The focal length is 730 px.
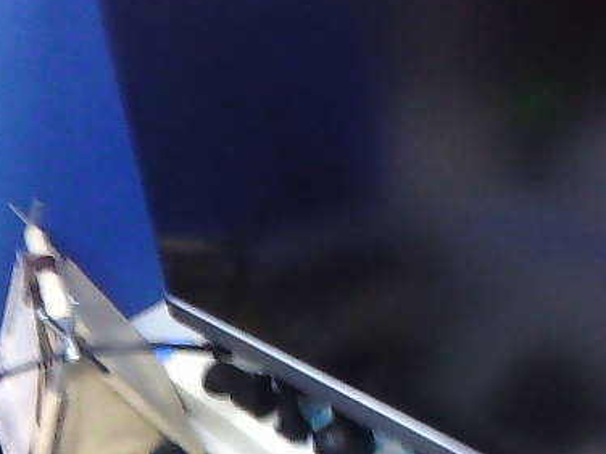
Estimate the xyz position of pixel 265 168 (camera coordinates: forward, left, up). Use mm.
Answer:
(326, 17, 26)

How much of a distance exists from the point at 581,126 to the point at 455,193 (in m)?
0.054

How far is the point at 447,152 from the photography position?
0.242 meters

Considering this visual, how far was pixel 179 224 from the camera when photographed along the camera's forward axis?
1.340ft

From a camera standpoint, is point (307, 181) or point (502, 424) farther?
point (307, 181)

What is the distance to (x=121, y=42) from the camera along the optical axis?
37.8 centimetres

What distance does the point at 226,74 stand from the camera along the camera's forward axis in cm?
32.1

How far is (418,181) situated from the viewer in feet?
0.845

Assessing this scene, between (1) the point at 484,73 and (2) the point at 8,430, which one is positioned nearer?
(1) the point at 484,73

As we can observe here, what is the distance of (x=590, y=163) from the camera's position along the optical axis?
0.204 meters

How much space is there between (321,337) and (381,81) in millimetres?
139

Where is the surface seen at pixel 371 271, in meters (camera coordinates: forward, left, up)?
(0.297, -0.028, -0.018)

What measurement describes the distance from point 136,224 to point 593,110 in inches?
21.94

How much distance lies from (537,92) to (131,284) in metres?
0.562

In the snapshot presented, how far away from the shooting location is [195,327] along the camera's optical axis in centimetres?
44.1

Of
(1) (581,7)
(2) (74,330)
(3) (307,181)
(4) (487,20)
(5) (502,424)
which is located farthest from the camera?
(2) (74,330)

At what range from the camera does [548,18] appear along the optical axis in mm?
197

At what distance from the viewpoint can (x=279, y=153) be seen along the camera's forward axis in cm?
31.3

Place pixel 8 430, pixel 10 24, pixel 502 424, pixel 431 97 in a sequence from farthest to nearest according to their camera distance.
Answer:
pixel 10 24, pixel 8 430, pixel 502 424, pixel 431 97

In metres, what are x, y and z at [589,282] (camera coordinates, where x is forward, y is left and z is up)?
(0.220, -0.087, -0.017)

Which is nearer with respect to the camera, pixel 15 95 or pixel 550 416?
pixel 550 416

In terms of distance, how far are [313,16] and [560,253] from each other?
4.75 inches

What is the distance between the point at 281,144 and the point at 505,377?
131 mm
